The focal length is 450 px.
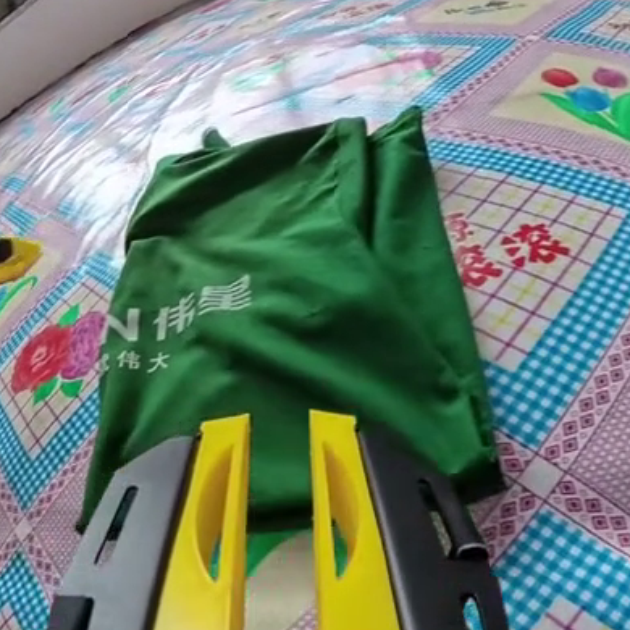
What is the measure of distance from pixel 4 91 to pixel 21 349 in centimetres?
197.7

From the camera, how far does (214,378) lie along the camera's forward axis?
0.30 m

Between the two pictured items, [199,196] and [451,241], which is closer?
[451,241]

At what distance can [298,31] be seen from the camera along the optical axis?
80.4 cm

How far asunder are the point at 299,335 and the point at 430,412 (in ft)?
0.33

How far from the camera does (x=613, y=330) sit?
246 millimetres

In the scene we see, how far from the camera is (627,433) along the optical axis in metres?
0.21

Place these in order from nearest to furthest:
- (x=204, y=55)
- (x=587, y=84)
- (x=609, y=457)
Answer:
(x=609, y=457) → (x=587, y=84) → (x=204, y=55)

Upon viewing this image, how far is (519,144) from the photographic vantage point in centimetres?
38.2

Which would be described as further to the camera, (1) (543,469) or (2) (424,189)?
(2) (424,189)

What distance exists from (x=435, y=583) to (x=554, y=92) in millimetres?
505

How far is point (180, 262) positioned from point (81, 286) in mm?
164

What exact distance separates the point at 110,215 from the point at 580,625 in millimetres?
637

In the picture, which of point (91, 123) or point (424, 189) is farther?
point (91, 123)

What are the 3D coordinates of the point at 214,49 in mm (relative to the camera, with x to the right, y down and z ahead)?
(-208, -600, 934)

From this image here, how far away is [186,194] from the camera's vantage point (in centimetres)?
42.4

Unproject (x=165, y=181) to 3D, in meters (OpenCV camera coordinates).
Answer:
(-0.150, -0.142, 0.453)

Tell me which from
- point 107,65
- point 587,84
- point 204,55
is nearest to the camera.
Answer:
point 587,84

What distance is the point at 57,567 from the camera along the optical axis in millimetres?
270

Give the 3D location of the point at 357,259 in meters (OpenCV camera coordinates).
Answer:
(0.028, -0.038, 0.305)

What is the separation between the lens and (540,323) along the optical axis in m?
0.26

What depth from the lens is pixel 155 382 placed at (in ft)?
1.06

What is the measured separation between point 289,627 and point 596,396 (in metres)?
0.21
